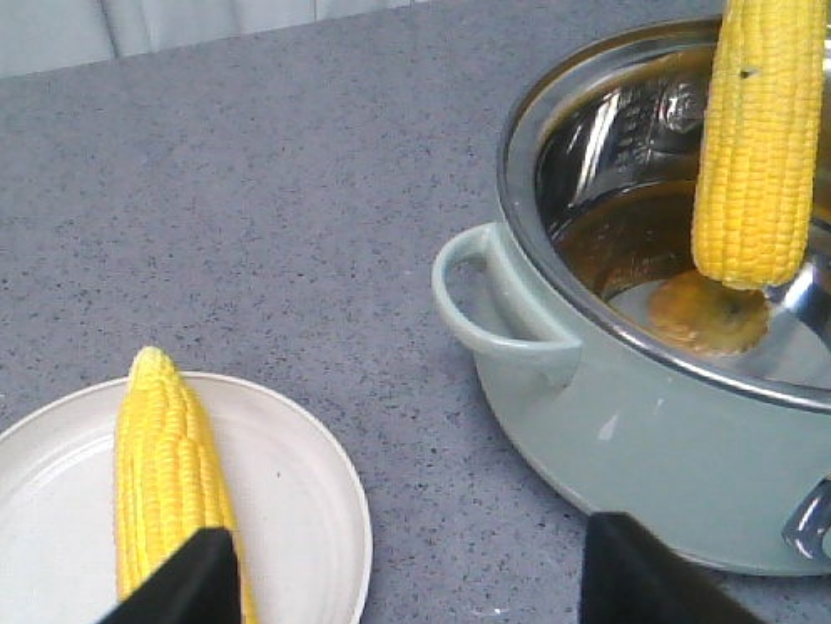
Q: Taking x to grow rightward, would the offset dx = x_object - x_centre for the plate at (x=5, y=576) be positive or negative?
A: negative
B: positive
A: A
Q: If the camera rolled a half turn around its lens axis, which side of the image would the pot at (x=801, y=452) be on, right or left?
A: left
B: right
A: A
